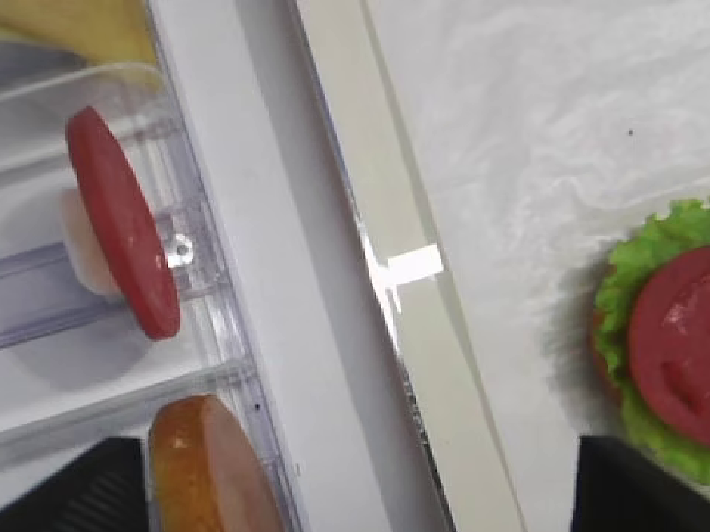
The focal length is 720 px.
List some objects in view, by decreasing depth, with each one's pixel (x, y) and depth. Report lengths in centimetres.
1. brown bread bun: [597, 319], 29.3 cm
2. red tomato slice: [124, 227], 23.4 cm

